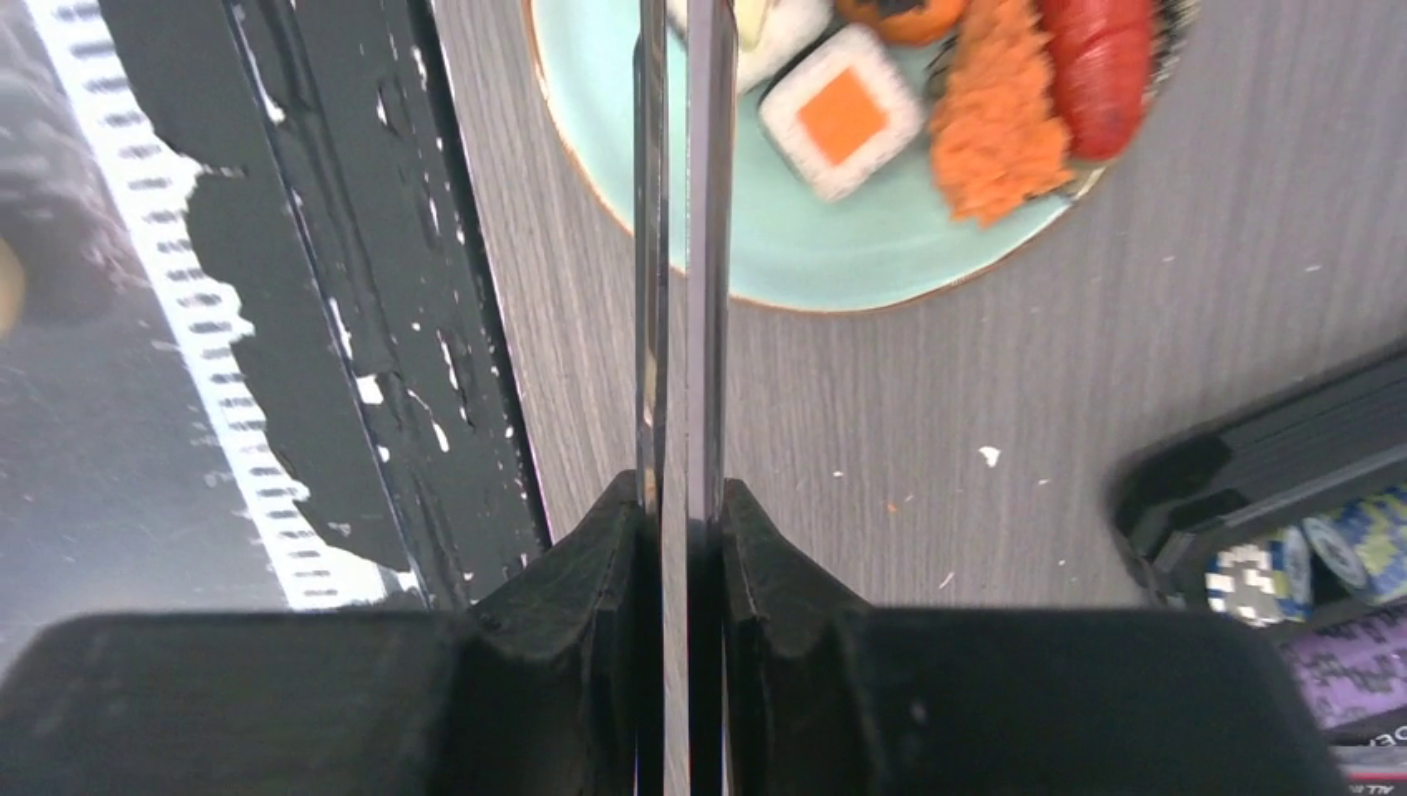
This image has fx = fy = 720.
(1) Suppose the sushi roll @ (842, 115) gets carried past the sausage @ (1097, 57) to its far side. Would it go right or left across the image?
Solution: right
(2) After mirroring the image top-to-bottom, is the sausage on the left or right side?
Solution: right
